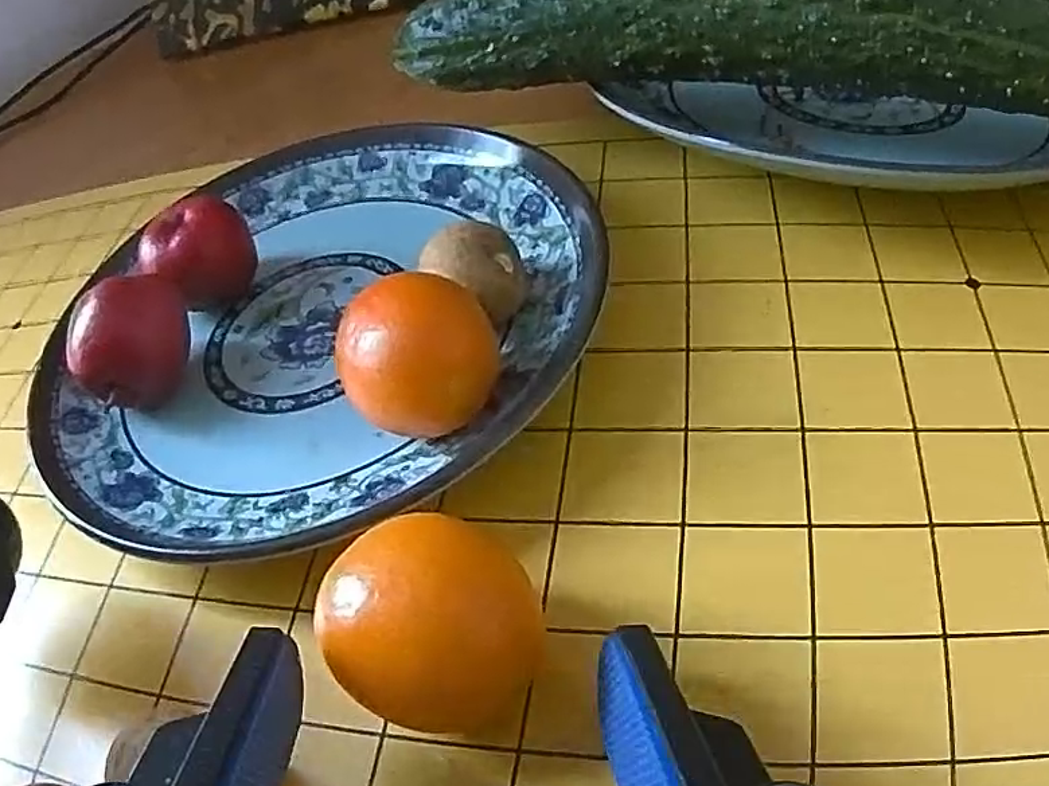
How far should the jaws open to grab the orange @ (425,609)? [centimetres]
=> Looks like 3.4 centimetres.
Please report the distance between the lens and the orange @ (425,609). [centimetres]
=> Close to 11.5 centimetres.
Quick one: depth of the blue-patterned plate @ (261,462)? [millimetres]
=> Estimated at 175 millimetres.
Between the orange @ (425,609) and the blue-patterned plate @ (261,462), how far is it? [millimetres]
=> It comes to 73 millimetres.
